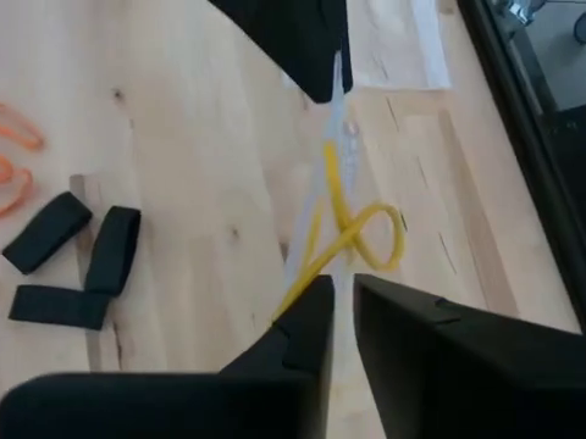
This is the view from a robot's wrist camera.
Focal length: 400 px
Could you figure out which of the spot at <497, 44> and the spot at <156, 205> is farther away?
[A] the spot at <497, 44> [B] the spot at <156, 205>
[A] the spot at <497, 44>
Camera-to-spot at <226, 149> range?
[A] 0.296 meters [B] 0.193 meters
[A] 0.296 meters
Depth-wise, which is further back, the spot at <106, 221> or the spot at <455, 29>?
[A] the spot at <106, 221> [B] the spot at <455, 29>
[B] the spot at <455, 29>
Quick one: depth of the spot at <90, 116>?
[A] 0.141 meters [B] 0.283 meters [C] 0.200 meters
[B] 0.283 meters
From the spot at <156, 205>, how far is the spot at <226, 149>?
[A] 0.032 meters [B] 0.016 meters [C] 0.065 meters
[C] 0.065 meters
